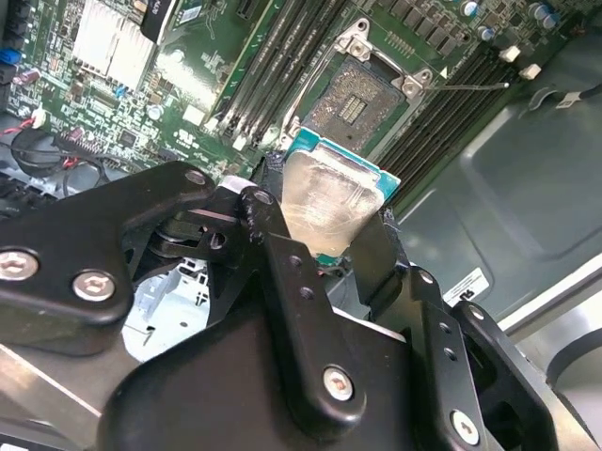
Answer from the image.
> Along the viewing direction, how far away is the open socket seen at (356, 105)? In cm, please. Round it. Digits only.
27
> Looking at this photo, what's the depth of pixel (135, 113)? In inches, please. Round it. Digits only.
11
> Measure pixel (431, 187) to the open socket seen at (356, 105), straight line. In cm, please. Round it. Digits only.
9
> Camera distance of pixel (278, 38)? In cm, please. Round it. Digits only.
24
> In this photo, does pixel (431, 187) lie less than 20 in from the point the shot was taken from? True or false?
true
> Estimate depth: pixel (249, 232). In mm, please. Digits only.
98
